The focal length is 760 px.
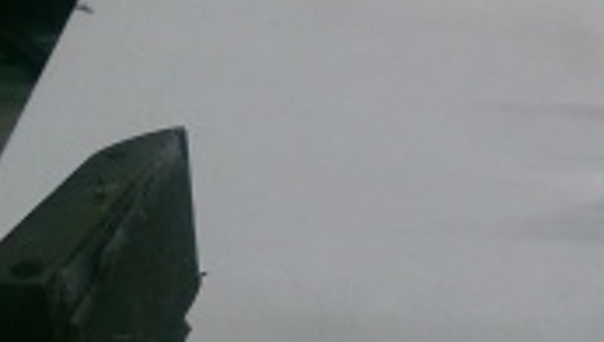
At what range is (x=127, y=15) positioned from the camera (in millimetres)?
311

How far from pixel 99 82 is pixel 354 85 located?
0.295ft

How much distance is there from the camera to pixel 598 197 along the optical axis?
0.232 m

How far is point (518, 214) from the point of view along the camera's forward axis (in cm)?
22.6

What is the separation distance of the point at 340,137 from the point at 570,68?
0.104 meters

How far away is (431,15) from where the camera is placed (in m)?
0.318

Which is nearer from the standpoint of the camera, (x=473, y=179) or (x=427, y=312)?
(x=427, y=312)

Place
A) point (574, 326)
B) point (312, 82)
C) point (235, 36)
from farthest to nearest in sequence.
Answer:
1. point (235, 36)
2. point (312, 82)
3. point (574, 326)

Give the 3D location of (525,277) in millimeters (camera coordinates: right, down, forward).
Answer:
(63, 30, 207)

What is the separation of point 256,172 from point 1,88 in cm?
133.7

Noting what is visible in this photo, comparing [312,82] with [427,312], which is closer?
[427,312]

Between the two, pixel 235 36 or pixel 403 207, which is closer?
pixel 403 207

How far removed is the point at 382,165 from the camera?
0.243 m

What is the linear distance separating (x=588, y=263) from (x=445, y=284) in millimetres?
44

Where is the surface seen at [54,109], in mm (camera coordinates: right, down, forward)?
(-81, -20, 263)

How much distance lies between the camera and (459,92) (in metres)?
0.275

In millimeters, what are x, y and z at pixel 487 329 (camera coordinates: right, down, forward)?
(48, 41, 193)

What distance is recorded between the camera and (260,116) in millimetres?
261

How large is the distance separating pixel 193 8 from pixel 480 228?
0.158m

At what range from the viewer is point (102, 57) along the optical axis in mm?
287

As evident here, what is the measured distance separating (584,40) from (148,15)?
17.9cm

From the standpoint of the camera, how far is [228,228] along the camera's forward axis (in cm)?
22.1

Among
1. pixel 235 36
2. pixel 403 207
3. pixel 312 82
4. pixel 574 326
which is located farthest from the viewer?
pixel 235 36
